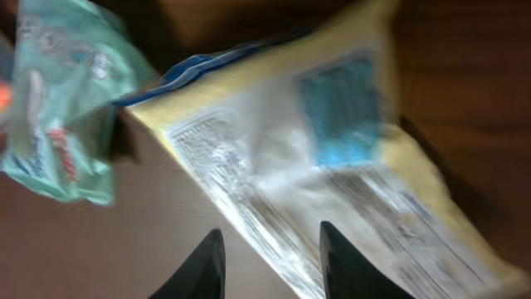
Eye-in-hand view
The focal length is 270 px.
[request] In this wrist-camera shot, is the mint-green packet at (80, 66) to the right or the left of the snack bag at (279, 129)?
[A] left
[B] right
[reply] A
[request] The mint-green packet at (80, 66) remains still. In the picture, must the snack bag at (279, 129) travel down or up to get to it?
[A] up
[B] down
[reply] A
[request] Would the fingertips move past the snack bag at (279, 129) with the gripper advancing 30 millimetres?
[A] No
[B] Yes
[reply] A
